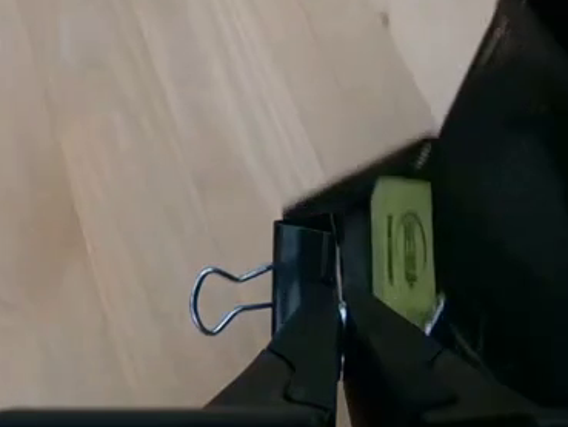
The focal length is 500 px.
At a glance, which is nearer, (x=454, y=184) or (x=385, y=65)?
(x=454, y=184)

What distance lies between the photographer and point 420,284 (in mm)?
150

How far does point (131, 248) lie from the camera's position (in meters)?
0.187

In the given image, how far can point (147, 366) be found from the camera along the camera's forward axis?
0.571 ft

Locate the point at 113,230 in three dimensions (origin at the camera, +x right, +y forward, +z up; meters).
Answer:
(-0.065, 0.190, -0.007)

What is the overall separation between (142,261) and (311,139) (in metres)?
0.079

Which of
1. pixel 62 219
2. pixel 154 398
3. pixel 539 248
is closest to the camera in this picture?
pixel 539 248

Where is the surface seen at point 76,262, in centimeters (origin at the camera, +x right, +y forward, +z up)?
(-7.9, 18.7, -1.9)

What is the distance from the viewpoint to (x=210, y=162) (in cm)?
19.3

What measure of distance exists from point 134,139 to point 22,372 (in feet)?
0.317

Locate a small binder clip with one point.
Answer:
(280, 289)

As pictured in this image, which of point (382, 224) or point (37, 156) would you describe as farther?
point (37, 156)

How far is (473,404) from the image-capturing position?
0.185ft

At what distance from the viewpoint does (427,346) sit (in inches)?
2.88

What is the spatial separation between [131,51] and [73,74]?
27 mm

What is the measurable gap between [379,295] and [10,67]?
0.608ft

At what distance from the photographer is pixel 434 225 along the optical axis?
0.153 meters

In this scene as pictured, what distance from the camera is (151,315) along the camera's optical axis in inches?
7.04
